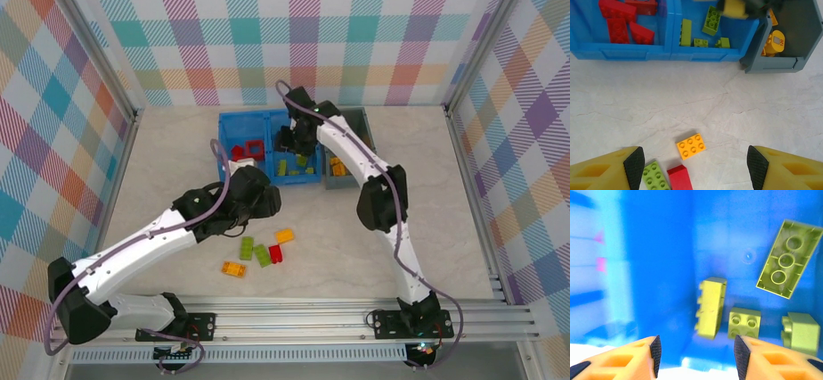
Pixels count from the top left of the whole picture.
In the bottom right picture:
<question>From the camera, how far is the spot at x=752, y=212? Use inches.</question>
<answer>It's roughly 6.4 inches from the lens.</answer>
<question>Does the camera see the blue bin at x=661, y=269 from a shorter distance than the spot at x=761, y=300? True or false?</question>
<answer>True</answer>
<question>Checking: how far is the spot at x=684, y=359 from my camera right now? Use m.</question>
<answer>Its depth is about 0.159 meters.</answer>
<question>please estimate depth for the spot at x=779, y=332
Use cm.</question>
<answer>Close to 17.1 centimeters.</answer>
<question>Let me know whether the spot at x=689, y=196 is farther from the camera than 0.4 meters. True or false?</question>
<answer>False</answer>
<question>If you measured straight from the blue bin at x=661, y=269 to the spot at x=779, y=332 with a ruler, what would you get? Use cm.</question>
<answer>Straight line: 14.5 centimeters.</answer>
